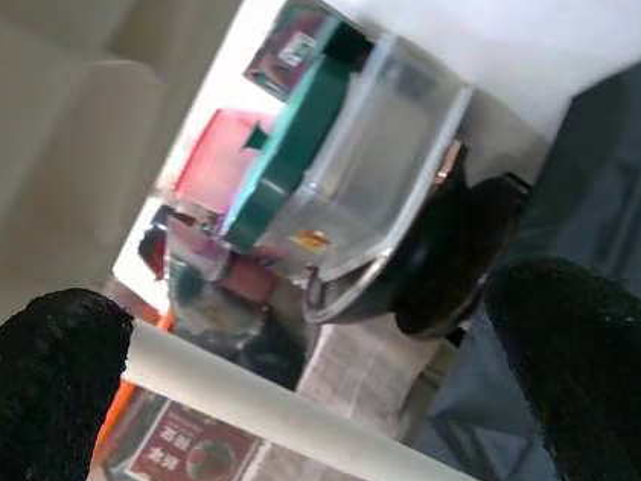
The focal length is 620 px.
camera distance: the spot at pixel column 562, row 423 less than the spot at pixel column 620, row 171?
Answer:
yes
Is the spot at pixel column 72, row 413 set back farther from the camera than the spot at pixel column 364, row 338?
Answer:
no
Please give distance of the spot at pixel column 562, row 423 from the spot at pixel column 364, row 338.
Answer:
104.8 cm
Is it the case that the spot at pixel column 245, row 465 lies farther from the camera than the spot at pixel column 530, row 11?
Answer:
yes
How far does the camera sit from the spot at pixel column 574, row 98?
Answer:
80.0 cm
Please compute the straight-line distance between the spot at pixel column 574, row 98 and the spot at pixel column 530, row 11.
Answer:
13.3 cm
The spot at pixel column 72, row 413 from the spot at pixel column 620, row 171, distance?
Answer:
65.1 cm
